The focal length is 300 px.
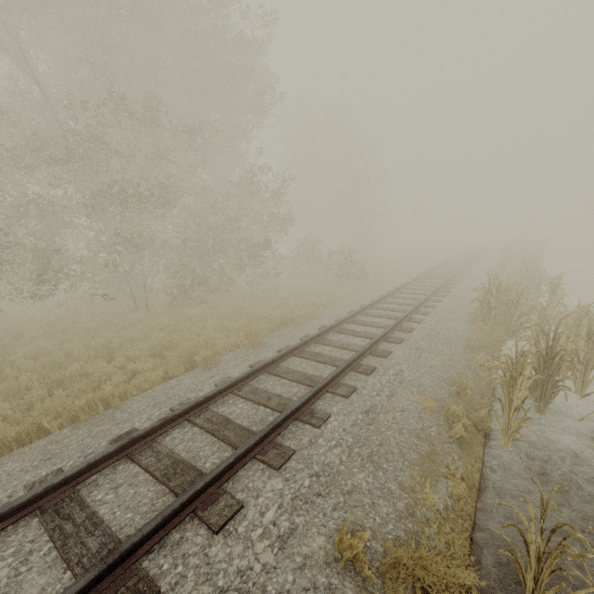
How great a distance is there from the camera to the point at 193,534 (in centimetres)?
309

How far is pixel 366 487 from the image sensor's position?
146 inches

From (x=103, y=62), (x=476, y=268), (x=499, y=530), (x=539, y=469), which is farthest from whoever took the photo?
(x=476, y=268)

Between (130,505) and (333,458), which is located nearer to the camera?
(130,505)

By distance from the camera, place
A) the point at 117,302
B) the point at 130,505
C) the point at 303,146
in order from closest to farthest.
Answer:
the point at 130,505
the point at 117,302
the point at 303,146

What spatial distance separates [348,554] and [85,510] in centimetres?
292

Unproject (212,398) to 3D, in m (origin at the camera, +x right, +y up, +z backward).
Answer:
(-1.55, -1.85, -5.41)

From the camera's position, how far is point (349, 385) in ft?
18.8

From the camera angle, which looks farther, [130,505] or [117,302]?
[117,302]

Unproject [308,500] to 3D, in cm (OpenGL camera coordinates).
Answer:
(14, -242, -353)

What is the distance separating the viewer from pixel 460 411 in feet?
16.5

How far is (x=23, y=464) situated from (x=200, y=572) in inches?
140

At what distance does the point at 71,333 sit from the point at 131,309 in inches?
107

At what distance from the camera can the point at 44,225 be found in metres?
15.6

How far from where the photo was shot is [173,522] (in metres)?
3.13

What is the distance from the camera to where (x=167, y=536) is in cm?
307

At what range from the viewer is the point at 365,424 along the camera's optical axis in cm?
484

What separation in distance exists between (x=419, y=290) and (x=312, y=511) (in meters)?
12.1

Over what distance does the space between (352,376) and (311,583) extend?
374cm

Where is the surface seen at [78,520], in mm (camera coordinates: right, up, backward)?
(-2385, -2435, -3240)

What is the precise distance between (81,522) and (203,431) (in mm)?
1749

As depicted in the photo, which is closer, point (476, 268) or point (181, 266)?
point (181, 266)

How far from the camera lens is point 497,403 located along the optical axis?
20.9 feet
